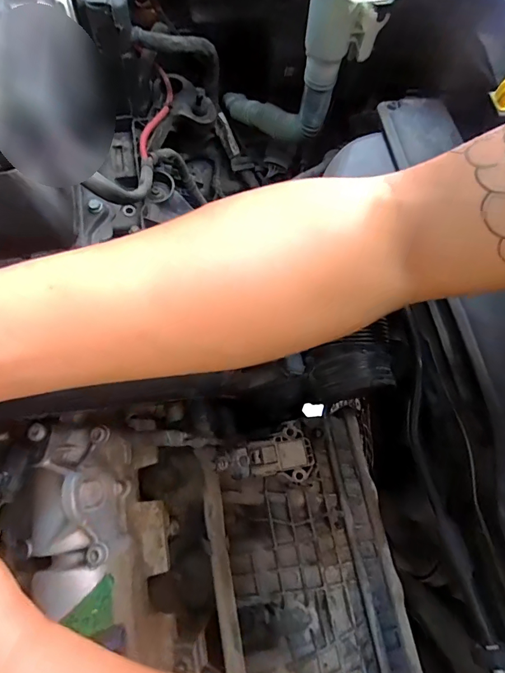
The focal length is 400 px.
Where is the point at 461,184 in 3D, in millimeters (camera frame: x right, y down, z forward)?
(101, -74, 191)

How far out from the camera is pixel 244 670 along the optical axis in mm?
296

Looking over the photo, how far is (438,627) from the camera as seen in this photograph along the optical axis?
1.168ft

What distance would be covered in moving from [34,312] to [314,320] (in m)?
0.138

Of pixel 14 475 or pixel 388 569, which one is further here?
pixel 388 569

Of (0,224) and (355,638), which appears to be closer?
(355,638)

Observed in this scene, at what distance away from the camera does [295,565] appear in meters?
0.331

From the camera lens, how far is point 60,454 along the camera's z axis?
0.985ft

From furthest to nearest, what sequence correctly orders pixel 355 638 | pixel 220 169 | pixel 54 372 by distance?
1. pixel 220 169
2. pixel 355 638
3. pixel 54 372

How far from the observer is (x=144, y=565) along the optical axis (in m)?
0.327

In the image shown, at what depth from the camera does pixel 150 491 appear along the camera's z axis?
0.375 meters

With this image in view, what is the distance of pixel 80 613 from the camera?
27.9 cm

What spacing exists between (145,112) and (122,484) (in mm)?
525

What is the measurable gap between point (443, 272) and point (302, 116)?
384 mm

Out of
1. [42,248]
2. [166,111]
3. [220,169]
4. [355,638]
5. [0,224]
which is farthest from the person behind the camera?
[220,169]

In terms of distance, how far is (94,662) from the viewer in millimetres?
186

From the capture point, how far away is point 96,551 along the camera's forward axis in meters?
0.288

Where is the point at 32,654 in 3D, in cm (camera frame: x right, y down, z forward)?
(-9.4, 13.5, 17.4)

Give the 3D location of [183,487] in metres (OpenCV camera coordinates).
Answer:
(-0.062, 0.134, 0.361)

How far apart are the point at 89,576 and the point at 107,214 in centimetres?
38.9

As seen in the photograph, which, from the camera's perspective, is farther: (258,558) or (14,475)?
(258,558)

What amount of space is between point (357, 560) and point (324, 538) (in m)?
0.037

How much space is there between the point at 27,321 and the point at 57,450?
0.167 metres
